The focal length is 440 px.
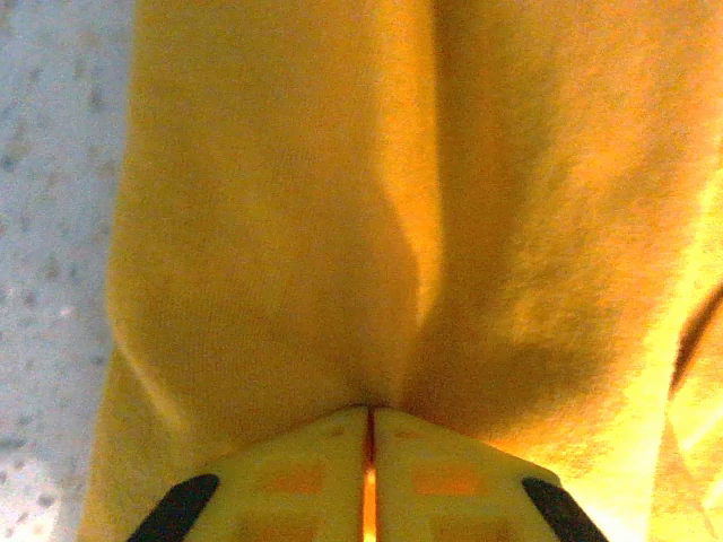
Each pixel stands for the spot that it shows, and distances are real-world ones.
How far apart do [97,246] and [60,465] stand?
42mm

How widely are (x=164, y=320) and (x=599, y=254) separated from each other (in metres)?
0.077

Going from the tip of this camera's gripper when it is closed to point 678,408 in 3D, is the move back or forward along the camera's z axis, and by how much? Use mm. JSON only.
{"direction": "forward", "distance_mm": 21}

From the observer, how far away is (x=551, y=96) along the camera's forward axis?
72mm

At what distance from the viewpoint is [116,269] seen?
0.067 meters

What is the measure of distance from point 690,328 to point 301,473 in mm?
103

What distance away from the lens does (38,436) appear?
0.074 meters

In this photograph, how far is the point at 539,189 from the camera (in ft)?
0.251

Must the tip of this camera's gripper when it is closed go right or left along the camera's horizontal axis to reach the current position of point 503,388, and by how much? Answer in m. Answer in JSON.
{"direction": "right", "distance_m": 0.026}

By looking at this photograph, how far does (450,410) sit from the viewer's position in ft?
0.282

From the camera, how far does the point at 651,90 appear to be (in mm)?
74

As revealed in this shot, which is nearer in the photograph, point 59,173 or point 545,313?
point 59,173

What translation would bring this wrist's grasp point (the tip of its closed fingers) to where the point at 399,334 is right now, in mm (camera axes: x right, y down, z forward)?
(6, -22, -11)

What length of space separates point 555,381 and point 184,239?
0.072 m

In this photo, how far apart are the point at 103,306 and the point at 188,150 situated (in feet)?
0.093

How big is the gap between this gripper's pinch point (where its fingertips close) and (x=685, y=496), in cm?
9.7

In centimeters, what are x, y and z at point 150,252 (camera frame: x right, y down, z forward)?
(-3.2, -0.3, 6.7)

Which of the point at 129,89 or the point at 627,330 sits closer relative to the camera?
the point at 129,89

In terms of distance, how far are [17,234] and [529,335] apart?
0.282 ft

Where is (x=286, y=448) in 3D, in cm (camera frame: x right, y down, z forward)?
(-1.2, 2.9, 7.2)

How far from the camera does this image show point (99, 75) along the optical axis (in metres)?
0.058

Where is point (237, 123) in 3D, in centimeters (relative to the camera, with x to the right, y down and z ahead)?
(-1.8, -2.2, 6.5)

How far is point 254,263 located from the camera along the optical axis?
7.3cm

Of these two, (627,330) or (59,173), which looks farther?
(627,330)

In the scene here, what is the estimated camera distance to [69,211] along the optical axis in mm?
63
